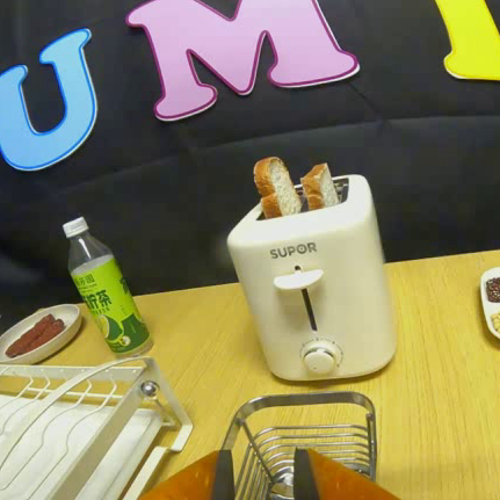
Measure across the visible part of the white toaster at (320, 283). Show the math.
Real size ≈ 11.4 cm
Endpoints: (248, 305), (383, 266)
Apparent size = √((383 − 248)² + (305 − 266)²) = 141 px
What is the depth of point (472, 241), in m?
0.58
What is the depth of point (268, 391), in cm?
35.1
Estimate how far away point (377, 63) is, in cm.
46.5
